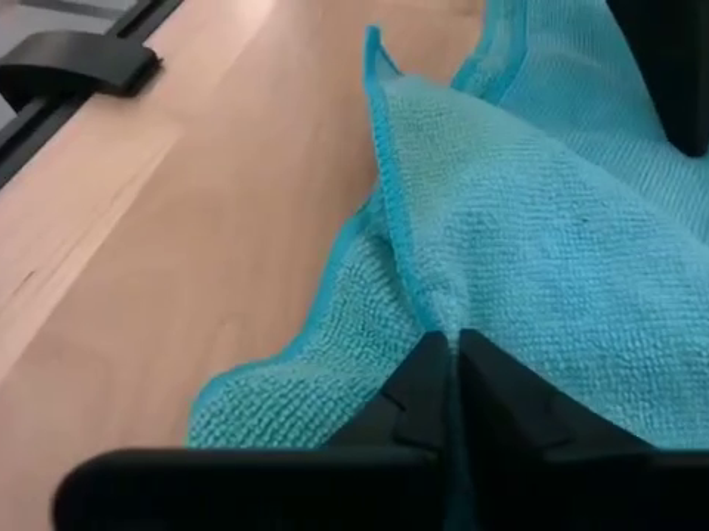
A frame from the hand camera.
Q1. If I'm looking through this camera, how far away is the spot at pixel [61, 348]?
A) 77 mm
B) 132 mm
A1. B

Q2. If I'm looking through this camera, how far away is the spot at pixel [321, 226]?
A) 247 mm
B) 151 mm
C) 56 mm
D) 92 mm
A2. B

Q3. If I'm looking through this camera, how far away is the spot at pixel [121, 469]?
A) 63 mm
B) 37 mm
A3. B

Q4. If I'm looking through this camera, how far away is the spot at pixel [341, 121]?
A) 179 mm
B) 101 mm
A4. A

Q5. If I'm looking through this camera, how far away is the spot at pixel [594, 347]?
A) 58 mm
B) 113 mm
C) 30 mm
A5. B

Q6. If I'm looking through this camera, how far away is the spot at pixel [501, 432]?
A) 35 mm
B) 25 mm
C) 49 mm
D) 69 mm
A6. D

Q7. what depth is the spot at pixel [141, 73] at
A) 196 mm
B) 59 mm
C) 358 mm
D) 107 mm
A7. A

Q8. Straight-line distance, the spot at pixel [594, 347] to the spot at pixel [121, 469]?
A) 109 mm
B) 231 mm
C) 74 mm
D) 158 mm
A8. A

